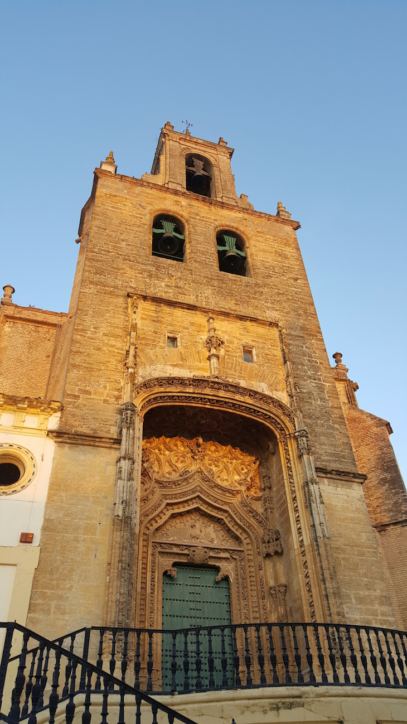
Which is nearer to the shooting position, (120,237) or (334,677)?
(334,677)

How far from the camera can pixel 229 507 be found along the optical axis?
38.8ft

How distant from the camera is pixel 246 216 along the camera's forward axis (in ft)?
57.4

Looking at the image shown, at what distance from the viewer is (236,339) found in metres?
13.3

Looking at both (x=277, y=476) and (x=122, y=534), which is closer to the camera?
(x=122, y=534)

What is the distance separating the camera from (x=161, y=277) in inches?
551

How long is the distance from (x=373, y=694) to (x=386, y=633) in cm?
105

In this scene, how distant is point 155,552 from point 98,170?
1026cm

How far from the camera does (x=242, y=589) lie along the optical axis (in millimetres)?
11016

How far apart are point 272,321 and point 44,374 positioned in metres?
5.38

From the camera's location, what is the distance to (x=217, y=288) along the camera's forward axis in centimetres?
1440

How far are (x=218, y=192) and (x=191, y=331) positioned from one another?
743 centimetres

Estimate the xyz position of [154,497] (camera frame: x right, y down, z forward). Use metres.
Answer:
(-0.93, 2.59, 11.40)

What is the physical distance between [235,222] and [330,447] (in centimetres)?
778

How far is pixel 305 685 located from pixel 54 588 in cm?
362

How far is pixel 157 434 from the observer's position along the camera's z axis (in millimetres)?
12422

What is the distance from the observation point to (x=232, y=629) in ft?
33.6

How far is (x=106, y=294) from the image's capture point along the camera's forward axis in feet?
42.3

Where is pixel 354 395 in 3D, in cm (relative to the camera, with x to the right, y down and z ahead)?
(411, 92, 1622)

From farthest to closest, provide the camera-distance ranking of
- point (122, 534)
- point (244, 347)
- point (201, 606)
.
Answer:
point (244, 347) > point (201, 606) > point (122, 534)

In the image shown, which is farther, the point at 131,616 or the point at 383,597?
the point at 383,597

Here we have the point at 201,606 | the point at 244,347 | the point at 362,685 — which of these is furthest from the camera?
the point at 244,347

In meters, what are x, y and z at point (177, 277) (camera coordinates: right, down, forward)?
(-0.62, -2.01, 14.19)
